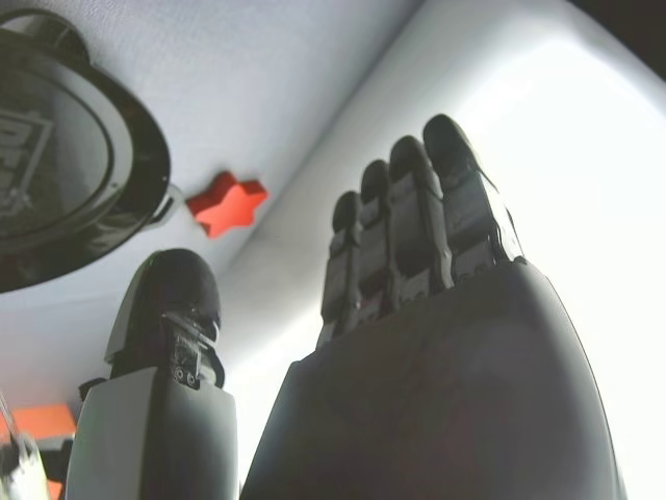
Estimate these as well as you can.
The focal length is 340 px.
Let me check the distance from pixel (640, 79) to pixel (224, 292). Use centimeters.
Roughly 38.3 cm in a straight line.
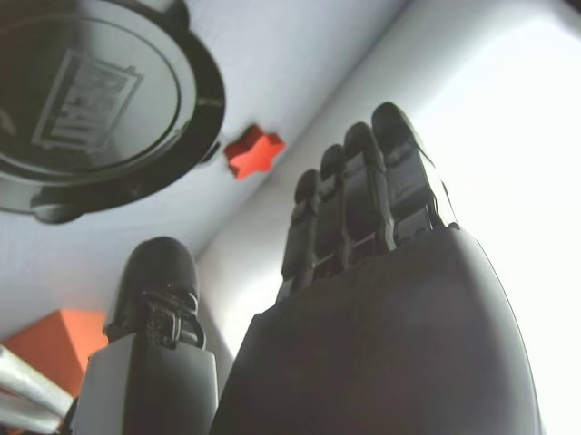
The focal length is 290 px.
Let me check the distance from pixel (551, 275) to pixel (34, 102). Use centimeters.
Roughly 38.7 cm in a straight line.
